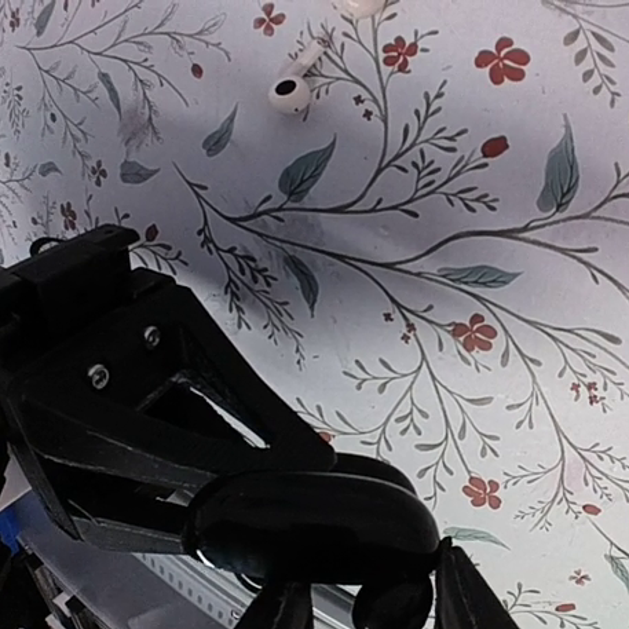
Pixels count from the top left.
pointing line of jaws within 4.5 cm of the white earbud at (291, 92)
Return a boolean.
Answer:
False
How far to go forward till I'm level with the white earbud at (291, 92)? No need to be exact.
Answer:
0.11 m
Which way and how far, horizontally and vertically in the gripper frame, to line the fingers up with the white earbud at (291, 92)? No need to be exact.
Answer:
Left 0.03 m, up 0.10 m
